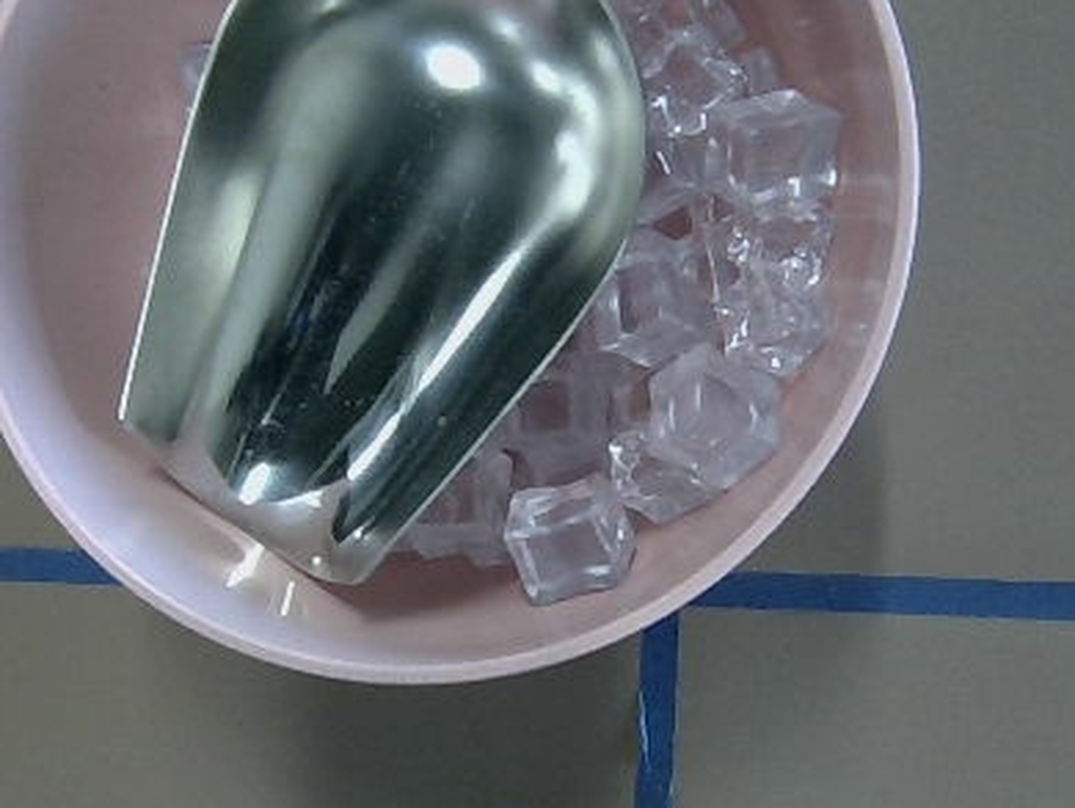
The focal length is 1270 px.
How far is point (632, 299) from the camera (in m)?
0.297
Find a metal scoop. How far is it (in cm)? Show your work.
Location: (403, 197)
Edge pixels: (184, 142), (612, 261)
Span in pixels = √((612 − 184)² + (261 − 142)²) = 444 px
Physical span ≈ 9.7 cm
Distance from the camera = focal length × physical span / span in pixels = 1270 × 9.7 / 444 = 27.7 cm
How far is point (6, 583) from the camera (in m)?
0.370
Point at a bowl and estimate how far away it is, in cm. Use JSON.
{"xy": [73, 114], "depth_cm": 29.6}
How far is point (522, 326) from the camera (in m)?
0.266
